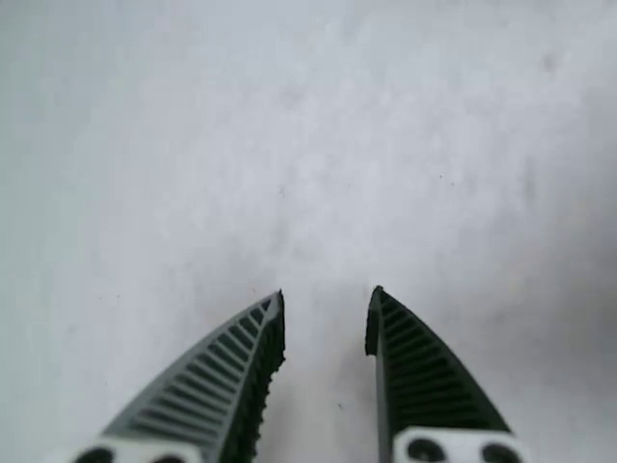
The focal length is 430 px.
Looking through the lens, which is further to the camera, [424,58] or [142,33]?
[142,33]

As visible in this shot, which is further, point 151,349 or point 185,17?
point 185,17

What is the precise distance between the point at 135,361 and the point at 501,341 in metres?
0.141

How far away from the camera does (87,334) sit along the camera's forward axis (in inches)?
7.83

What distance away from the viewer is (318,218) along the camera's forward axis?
15.8cm

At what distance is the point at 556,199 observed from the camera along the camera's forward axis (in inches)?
4.84

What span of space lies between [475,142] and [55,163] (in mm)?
225

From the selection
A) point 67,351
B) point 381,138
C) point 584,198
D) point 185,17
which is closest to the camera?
point 584,198

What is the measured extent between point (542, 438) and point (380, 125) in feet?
0.348

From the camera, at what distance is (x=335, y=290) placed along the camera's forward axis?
0.483ft

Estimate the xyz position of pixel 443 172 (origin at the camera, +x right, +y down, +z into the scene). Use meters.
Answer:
(0.044, -0.019, 0.140)

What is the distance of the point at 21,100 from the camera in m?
0.285

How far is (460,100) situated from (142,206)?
14.5 cm

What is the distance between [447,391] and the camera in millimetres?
88

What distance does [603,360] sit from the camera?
4.28 inches

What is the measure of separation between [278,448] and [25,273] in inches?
6.88

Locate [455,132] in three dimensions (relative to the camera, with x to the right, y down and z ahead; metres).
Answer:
(0.048, -0.032, 0.142)

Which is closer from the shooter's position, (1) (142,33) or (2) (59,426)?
(2) (59,426)

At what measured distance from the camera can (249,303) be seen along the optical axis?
0.162m

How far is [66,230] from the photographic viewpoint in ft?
0.743

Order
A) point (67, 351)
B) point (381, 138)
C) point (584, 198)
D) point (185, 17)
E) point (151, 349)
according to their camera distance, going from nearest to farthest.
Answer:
point (584, 198) → point (381, 138) → point (151, 349) → point (67, 351) → point (185, 17)

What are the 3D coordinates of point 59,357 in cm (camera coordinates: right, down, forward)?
(-11.6, 5.8, 20.4)

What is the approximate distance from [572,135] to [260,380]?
4.30 inches
